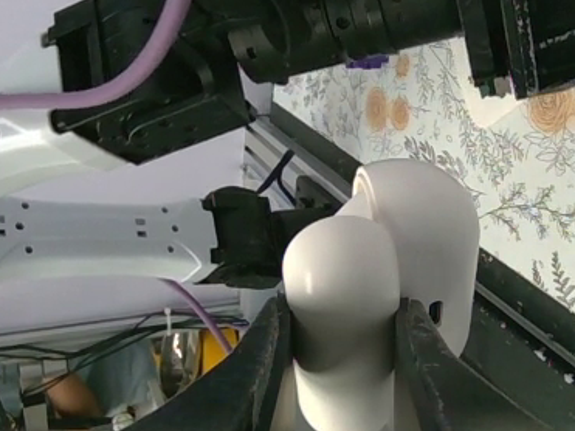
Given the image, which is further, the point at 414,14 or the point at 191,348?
the point at 191,348

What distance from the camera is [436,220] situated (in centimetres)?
14.7

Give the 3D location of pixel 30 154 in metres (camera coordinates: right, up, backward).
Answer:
(-0.127, 0.030, -0.346)

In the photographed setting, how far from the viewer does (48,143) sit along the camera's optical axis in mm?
336

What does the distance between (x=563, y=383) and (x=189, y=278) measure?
1.056 ft

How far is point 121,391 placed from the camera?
1.025 meters

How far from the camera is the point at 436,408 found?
0.081m

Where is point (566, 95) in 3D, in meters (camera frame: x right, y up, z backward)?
(0.163, 0.070, -0.379)

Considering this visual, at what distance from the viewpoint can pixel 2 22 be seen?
0.784 meters

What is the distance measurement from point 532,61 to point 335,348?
0.194m

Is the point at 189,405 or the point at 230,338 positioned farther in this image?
the point at 230,338

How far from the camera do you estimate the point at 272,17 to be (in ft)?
0.921

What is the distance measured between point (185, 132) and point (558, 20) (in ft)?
0.587

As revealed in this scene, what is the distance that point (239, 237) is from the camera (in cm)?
59.7

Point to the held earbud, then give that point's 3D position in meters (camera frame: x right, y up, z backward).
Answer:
(411, 225), at (0.027, -0.002, -0.146)

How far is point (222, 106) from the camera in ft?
1.034

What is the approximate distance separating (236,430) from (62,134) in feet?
0.906

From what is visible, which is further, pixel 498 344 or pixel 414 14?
pixel 498 344
